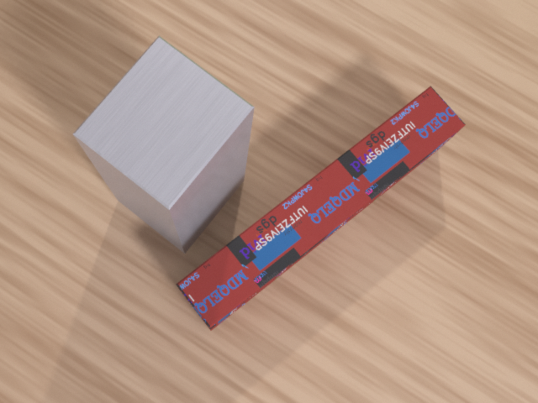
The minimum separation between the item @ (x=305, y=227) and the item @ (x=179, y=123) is 0.6 inches.
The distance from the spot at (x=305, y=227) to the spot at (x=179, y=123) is 3.7 inches.
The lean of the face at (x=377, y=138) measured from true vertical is 90 deg.
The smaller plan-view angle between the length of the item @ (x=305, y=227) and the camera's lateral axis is 39 deg.
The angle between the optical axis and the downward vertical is 13 deg.
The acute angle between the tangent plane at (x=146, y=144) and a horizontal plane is 0 deg.
